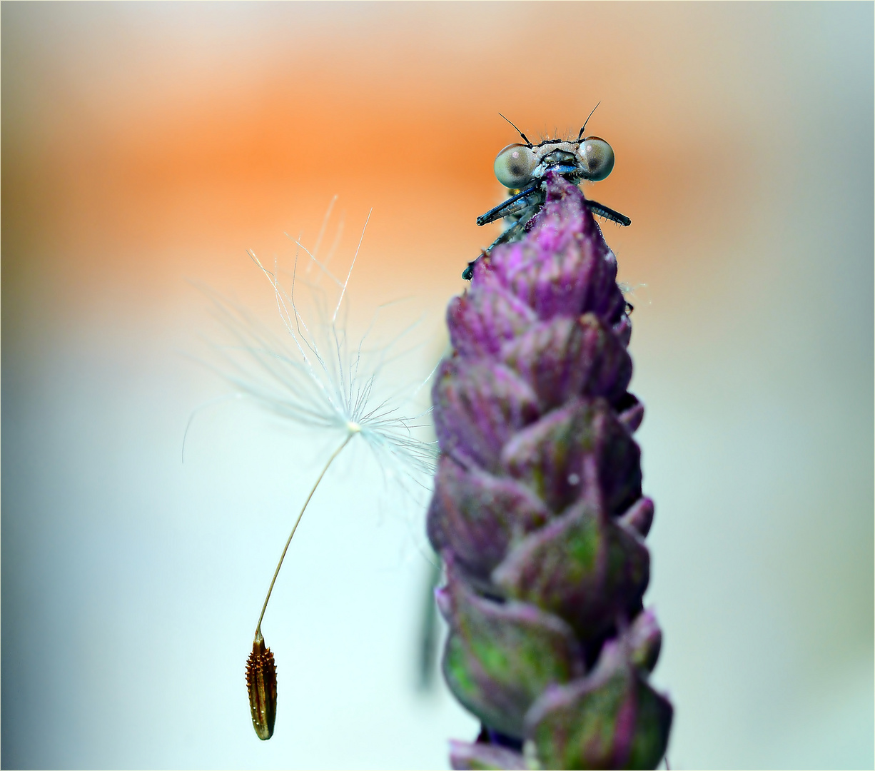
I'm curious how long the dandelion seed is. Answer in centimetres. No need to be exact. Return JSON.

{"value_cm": 2}

